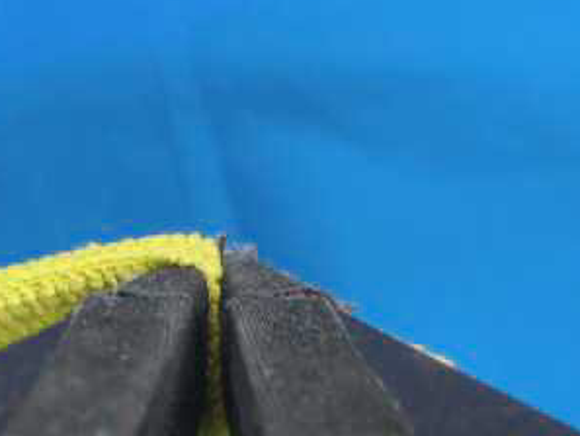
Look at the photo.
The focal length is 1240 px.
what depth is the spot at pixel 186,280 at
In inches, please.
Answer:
5.3
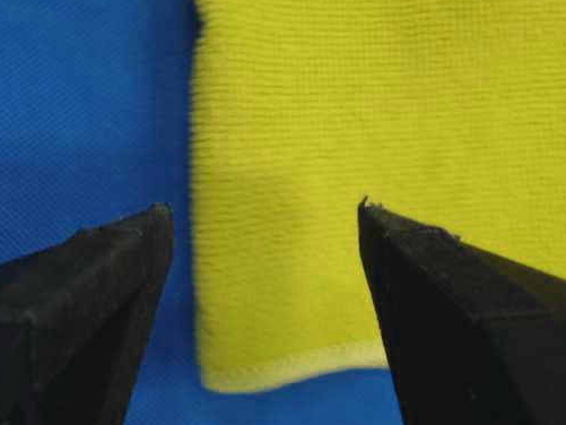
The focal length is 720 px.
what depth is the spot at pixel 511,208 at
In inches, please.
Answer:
7.7
